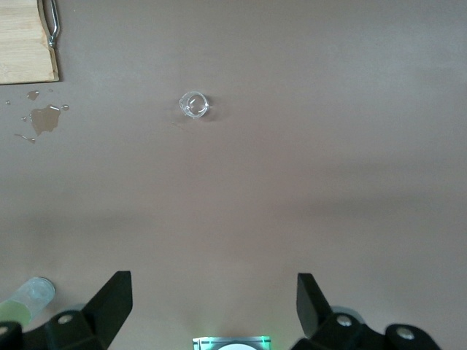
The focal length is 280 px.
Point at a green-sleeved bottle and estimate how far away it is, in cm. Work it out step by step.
Position in the image: (25, 299)
Edge pixels: (16, 290), (37, 315)
Size in the image = sqrt((37 - 16)^2 + (315 - 290)^2) = 33 px
True size ≈ 7.3 cm
Distance = focal length * true size / size in the image = 280 * 7.3 / 33 = 61.9 cm
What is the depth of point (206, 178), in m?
0.609
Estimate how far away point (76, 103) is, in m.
0.571
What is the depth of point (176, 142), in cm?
59.0
